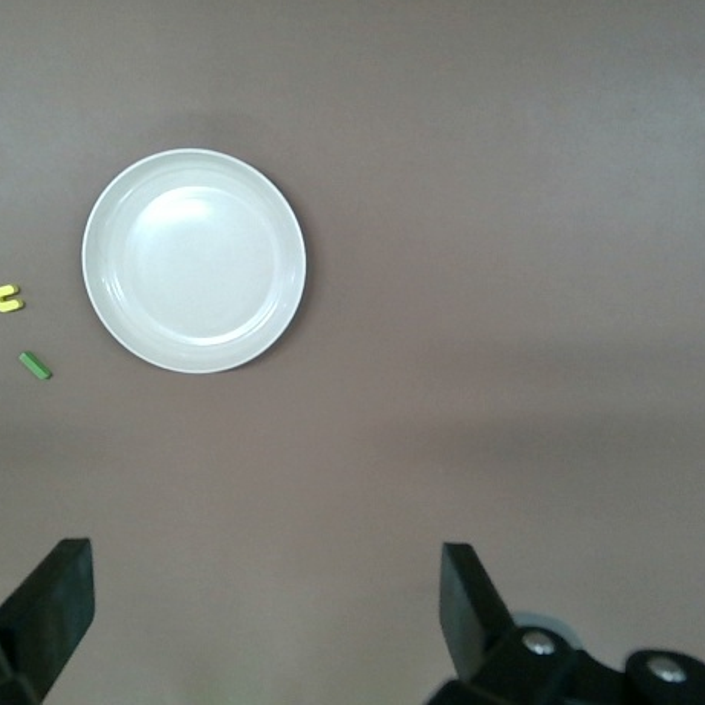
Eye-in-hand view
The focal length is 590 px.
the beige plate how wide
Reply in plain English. Looks like 20.0 centimeters.
